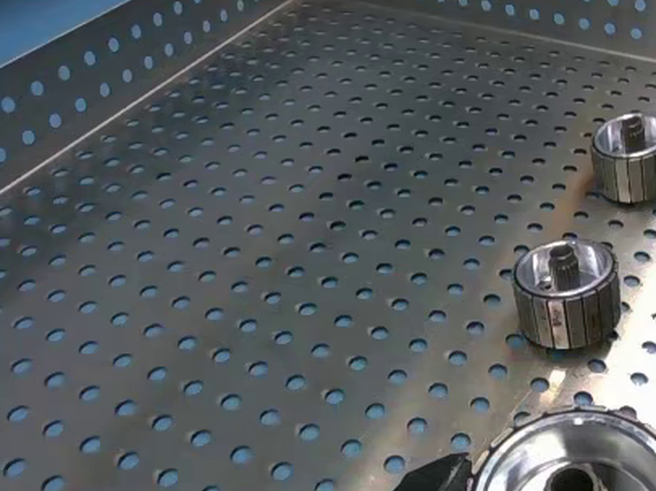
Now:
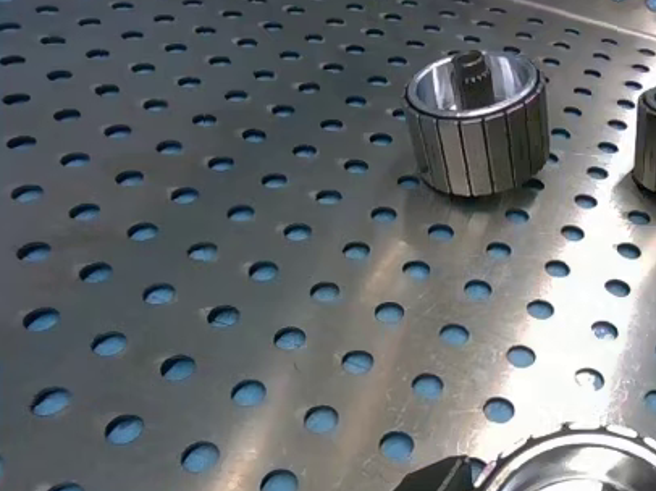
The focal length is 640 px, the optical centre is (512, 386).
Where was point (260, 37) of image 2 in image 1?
[477, 104]
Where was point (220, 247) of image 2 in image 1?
[489, 239]
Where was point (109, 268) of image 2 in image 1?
[432, 253]
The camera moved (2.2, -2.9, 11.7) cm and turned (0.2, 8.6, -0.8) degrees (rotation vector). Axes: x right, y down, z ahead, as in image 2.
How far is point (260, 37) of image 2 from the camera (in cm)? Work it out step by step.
Match in image 1: (477, 104)
Lens distortion: too large to triangulate
Depth ~ 22.9 cm
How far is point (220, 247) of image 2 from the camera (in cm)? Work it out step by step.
Match in image 1: (489, 239)
Lens distortion: small
Without the rotation = (489, 239) rotated by (-0.2, -8.6, 0.8) degrees = (394, 238)
Disparity in x = 394 - 220 = 174 px
Pixels from centre = 394 - 512 = -118 px
Depth = (focal length * move right - pixels from centre * move ahead) / disparity = (640 * 2.2 - (-118) * 11.7) / 174 = (1408 - (-1380.6)) / 174 = 2788.6 / 174 = 16.0 cm
